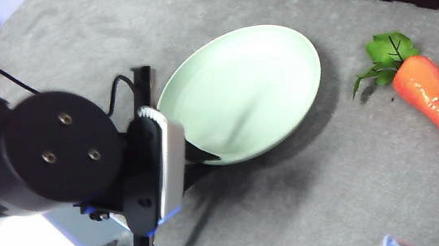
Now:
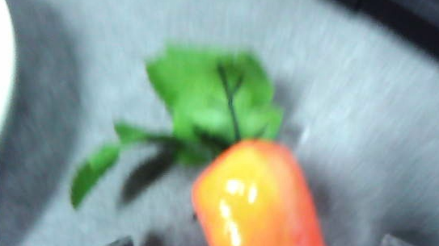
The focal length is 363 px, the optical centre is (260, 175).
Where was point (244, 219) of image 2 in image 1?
[416, 76]
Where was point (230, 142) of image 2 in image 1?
[402, 60]
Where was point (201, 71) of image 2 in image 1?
[385, 43]
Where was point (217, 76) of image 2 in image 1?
[391, 43]
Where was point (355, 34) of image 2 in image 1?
out of view
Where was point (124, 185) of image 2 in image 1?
[360, 97]
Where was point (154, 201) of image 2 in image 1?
[374, 99]
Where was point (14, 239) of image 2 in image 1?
[328, 123]
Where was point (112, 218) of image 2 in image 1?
[360, 108]
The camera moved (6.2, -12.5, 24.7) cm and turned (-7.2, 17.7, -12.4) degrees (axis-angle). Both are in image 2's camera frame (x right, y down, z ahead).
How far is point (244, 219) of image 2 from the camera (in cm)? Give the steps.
In image 1: (416, 76)
Lens distortion: small
Corrected for the turn = (416, 76) rotated by (7.2, -17.7, 12.4) degrees = (320, 59)
Parallax in y = 59 − 219 = -160 px
Pixels from centre = 59 − 175 = -116 px
Depth = (focal length × move down − pixels from centre × move ahead) ÷ parallax = (363 × (-12.5) − (-116) × 24.7) ÷ (-160) = (-4537.5 − (-2865.2)) ÷ (-160) = -1672.3 ÷ (-160) = 10.5 cm
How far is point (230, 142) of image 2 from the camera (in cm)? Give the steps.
In image 1: (402, 60)
Lens distortion: small
Corrected for the turn = (402, 60) rotated by (7.2, -17.7, 12.4) degrees = (312, 40)
Parallax in y = 40 − 142 = -102 px
Pixels from centre = 40 − 175 = -135 px
Depth = (focal length × move down − pixels from centre × move ahead) ÷ parallax = (363 × (-12.5) − (-135) × 24.7) ÷ (-102) = (-4537.5 − (-3334.5)) ÷ (-102) = -1203 ÷ (-102) = 11.8 cm
